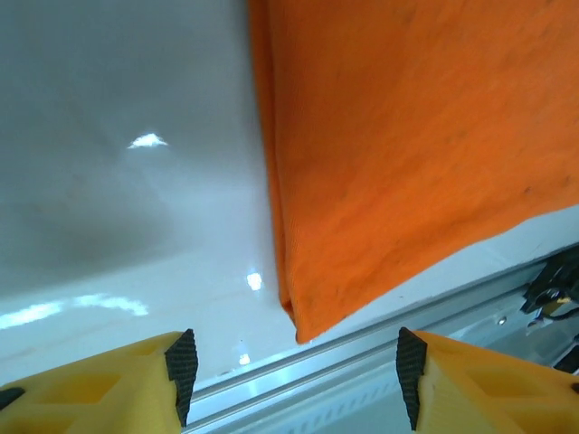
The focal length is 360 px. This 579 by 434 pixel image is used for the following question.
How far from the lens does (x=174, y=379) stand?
80mm

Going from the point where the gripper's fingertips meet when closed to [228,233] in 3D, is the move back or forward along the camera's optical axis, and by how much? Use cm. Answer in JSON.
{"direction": "forward", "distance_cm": 2.2}

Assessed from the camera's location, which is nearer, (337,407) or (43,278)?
(43,278)

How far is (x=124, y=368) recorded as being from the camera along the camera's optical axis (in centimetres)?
7.2

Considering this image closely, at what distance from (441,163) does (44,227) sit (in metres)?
0.133

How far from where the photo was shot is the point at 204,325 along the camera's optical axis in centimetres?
13.8

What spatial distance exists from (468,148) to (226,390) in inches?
6.22

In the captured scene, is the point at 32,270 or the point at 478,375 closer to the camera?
the point at 478,375

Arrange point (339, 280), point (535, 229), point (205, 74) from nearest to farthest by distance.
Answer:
point (205, 74) < point (339, 280) < point (535, 229)

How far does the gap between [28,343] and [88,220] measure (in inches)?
1.87

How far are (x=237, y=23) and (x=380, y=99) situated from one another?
0.048 metres

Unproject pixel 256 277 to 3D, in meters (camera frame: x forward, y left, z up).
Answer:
(0.135, 0.013, -0.023)

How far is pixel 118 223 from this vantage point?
0.095 metres

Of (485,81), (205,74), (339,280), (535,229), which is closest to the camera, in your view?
(205,74)

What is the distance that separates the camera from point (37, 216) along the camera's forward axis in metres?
0.084

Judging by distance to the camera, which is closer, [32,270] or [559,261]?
[32,270]

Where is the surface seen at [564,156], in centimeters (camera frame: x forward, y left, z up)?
(17.7, -13.8, 3.0)

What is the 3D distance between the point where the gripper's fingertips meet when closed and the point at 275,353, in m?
0.091

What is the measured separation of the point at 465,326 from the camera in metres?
0.297

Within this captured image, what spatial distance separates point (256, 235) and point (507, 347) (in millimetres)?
414

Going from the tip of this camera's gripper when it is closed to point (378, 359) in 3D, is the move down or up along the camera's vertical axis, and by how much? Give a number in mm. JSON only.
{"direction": "down", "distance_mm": 65}

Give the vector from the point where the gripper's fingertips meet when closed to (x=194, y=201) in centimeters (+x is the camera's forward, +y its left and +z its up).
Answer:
(0.9, 2.9, 3.9)

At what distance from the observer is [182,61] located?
7.9cm

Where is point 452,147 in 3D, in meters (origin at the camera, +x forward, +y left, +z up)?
(0.137, -0.063, 0.027)

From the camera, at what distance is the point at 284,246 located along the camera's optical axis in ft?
0.422

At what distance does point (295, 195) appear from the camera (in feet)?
0.369

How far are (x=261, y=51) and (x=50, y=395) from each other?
8.3cm
